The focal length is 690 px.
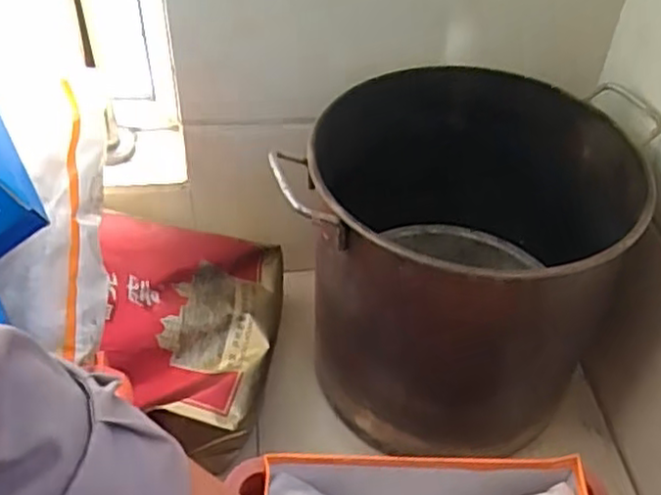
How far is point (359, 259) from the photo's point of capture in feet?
2.053

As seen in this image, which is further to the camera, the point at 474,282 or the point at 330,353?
the point at 330,353

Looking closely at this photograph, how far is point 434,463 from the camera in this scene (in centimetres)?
55.9

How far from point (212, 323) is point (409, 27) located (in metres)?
0.449

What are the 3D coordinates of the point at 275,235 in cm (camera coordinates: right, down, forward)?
(-7.3, -1.6, 93.2)

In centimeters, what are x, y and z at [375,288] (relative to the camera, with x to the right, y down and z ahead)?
(4.2, 3.8, 63.8)

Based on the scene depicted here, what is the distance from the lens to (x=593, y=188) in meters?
0.827

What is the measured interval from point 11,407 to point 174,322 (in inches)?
18.07

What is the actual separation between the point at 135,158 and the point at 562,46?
22.39 inches

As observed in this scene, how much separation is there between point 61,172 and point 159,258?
0.490ft

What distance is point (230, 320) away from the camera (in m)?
0.766

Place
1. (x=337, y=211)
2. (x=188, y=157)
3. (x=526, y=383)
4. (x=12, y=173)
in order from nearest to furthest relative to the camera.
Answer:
1. (x=12, y=173)
2. (x=337, y=211)
3. (x=526, y=383)
4. (x=188, y=157)

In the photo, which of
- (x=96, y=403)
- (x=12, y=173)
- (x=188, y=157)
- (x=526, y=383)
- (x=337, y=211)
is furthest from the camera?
(x=188, y=157)

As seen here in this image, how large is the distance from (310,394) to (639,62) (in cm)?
58.8

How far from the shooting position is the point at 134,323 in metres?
0.734

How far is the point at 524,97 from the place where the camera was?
2.632ft

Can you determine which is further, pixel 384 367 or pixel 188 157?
pixel 188 157

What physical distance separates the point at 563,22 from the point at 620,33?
0.216 ft

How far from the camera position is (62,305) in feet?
1.971

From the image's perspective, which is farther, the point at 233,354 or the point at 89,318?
the point at 233,354

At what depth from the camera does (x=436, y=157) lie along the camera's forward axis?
0.848 meters

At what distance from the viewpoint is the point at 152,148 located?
0.954m

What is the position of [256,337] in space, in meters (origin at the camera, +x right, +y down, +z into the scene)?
(-0.082, 0.100, 0.770)
